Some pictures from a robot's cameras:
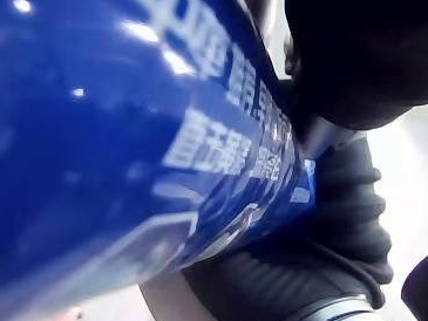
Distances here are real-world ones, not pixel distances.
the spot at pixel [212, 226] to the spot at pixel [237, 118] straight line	0.03 metres
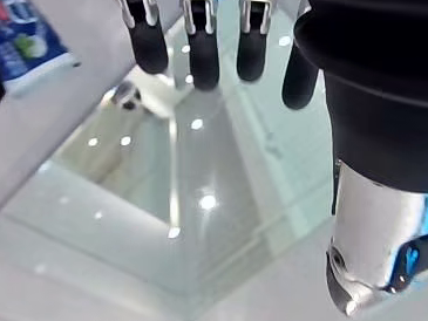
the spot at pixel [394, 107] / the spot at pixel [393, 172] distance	0.03 metres
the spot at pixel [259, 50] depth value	0.18 metres
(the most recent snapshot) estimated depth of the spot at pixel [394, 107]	0.08 metres
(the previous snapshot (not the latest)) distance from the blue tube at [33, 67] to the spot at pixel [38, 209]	0.02 metres
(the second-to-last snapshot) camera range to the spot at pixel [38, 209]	0.05 metres
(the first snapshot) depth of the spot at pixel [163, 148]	0.07 metres
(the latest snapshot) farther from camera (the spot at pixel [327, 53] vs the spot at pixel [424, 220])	The spot at pixel [424, 220]
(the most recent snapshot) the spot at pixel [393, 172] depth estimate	0.10 metres
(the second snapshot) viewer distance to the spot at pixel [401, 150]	0.09 metres
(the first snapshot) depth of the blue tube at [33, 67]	0.05 metres
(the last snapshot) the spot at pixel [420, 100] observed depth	0.06 metres
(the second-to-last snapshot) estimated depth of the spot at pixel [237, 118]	0.09 metres
